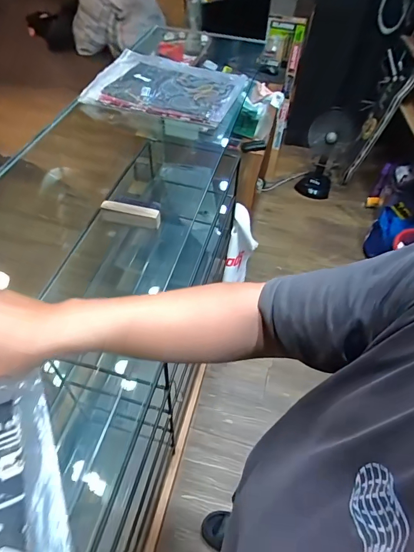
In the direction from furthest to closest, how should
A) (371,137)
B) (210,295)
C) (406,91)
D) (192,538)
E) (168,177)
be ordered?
1. (371,137)
2. (406,91)
3. (168,177)
4. (192,538)
5. (210,295)

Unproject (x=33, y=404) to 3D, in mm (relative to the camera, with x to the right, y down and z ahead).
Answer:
(-194, 143, 413)

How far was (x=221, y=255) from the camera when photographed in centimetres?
189.3

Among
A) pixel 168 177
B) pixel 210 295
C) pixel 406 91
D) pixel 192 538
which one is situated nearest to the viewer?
pixel 210 295

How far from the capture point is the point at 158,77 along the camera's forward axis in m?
0.96

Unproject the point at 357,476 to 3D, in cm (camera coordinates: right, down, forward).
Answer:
(12.3, 16.4, 30.2)

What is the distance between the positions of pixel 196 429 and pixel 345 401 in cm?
140.1

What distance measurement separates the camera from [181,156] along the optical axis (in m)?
1.56

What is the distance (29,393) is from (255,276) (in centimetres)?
196.9

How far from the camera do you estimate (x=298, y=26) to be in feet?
7.05

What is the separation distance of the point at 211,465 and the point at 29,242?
172.9 centimetres

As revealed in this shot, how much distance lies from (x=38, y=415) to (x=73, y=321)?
0.11 meters

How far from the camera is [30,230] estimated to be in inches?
89.74

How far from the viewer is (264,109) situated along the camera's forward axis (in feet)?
5.17

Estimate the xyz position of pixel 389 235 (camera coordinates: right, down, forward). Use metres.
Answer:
(1.075, -0.241, 2.182)

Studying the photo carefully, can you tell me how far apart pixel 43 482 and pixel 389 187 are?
2.61 m

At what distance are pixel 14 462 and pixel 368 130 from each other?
2815mm

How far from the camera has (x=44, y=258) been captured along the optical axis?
8.191 ft

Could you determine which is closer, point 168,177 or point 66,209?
point 168,177

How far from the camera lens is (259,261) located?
2284mm

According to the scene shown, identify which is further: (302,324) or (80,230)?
(80,230)

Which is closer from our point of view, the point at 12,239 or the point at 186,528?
the point at 186,528

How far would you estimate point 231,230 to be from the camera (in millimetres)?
1638
